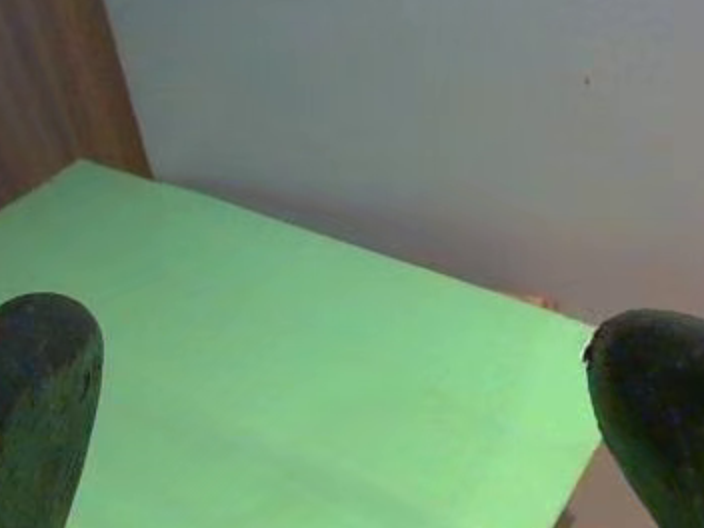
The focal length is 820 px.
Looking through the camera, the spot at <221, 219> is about 54.0 centimeters away.
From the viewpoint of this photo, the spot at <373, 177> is 51.6 centimeters away.
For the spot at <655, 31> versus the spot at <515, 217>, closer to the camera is the spot at <655, 31>.
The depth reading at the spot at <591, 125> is 42.7 centimeters.
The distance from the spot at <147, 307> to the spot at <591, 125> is 26.8 centimeters.
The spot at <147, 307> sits 47.6 centimeters from the camera.
